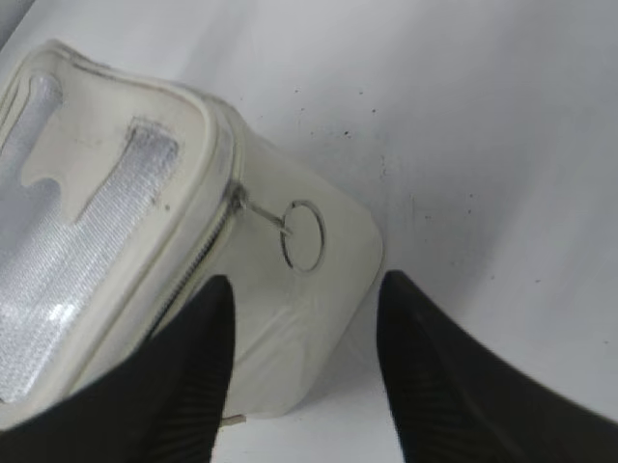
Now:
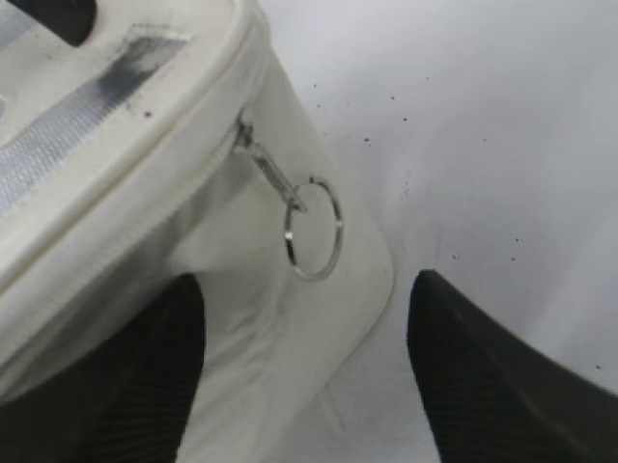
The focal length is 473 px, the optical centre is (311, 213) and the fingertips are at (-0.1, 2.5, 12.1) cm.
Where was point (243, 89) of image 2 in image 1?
[221, 178]
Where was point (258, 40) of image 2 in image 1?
[225, 142]
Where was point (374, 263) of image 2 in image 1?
[365, 238]
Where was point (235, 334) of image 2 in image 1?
[263, 327]
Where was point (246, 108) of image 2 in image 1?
[230, 184]
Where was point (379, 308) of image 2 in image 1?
[376, 268]
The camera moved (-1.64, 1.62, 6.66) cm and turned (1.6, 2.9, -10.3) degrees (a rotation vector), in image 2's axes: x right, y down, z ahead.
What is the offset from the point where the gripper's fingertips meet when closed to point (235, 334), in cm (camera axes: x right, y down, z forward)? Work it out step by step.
Match in image 1: (263, 327)
Lens distortion: small, but there's too little parallax to triangulate reliably
Estimated depth ≈ 14.1 cm
Right of the camera = (x - centre x) * depth / focal length = (235 - 311) * 14.1 / 473 = -2.3 cm
Down from the camera = (y - centre y) * depth / focal length = (334 - 213) * 14.1 / 473 = 3.6 cm
From the fingertips = (right, down, depth) - fingertips = (-2.3, 3.6, 14.1) - (-0.1, 2.5, 12.1) = (-2.2, 1.1, 2.0) cm
If I closed now, would that point be between the fingertips? maybe
